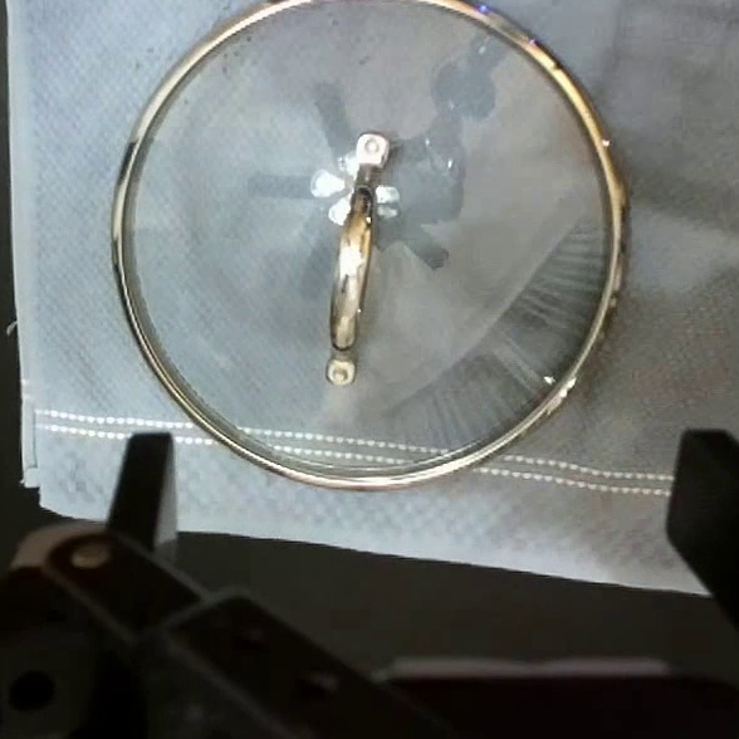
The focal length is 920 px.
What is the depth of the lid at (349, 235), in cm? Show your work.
True span ≈ 25.1 cm
Edges: (113, 235), (621, 235)
Apparent span = 621 − 113 = 508 px
Distance from the camera = focal length × true span / apparent span = 920 × 25.1 / 508 = 45.5 cm
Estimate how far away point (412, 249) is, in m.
0.461
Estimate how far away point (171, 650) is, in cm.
9.1
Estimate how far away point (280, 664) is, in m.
0.089
